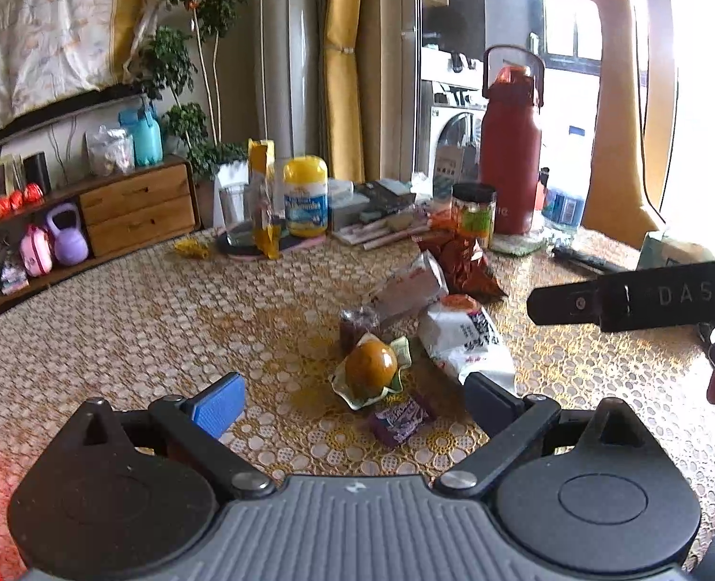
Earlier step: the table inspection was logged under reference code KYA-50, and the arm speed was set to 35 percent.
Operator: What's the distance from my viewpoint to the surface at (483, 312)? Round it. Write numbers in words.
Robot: twenty-eight centimetres
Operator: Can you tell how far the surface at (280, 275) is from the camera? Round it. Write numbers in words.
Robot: forty-one centimetres
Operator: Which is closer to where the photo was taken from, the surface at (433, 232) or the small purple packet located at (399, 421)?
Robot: the small purple packet located at (399, 421)
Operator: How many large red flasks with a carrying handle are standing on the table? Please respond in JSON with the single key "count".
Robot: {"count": 1}
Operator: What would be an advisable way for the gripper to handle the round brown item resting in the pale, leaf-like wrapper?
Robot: It should be grasped gently around its sides with light pressure, so that it is neither crushed nor rolled away.
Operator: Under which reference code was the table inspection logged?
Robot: Reference code KYA-50.
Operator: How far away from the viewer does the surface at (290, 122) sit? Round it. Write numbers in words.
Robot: one hundred forty-three centimetres
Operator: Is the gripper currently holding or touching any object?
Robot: No, the gripper's jaws are open and are not holding anything.
